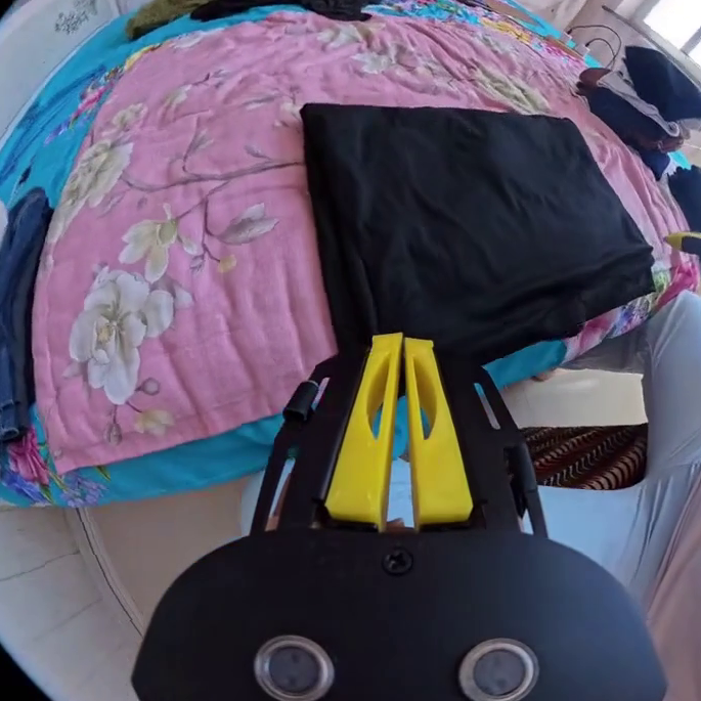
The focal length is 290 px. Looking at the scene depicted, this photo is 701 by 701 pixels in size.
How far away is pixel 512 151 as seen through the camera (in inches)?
11.28

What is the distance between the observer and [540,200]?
273mm

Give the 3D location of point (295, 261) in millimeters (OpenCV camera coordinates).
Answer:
(-50, -76, 243)

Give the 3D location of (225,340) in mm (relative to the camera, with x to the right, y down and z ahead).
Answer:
(-103, -7, 229)

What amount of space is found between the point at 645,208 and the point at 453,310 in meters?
0.487

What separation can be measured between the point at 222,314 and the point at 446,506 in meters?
0.224

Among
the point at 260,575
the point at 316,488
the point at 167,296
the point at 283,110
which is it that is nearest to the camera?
the point at 260,575

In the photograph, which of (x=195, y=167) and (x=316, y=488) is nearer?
(x=316, y=488)

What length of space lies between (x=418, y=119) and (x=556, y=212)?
8.30 inches

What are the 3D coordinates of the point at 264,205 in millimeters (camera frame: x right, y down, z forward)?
(-87, -135, 251)

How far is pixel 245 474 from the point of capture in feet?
0.888

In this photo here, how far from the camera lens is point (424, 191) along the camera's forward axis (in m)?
0.259

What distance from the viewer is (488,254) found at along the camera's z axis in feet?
0.826

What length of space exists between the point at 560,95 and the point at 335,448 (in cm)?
79.3

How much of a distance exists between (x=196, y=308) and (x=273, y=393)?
0.097m

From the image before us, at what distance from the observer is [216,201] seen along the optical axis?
0.246 m

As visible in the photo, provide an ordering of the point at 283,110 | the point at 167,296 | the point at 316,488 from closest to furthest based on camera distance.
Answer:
the point at 316,488 < the point at 167,296 < the point at 283,110

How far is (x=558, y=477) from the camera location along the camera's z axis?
35.3 cm

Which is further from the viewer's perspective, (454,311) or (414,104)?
(414,104)

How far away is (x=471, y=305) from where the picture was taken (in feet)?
0.806

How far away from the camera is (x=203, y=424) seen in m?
0.230

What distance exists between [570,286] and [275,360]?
324 mm

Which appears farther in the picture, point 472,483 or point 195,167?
point 195,167
